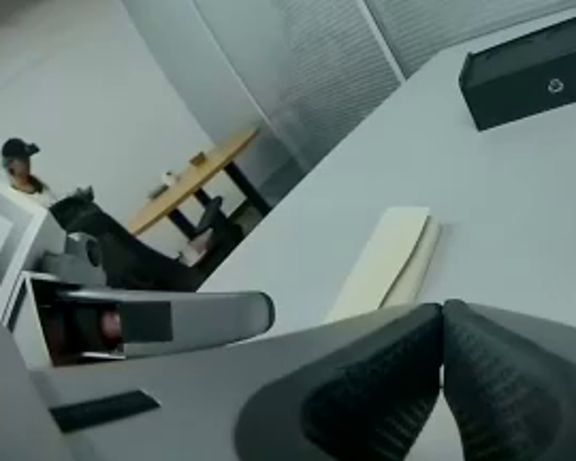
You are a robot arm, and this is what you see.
* **farther from lens, the spot at column 451, row 310 or the black case:** black case
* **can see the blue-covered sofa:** No
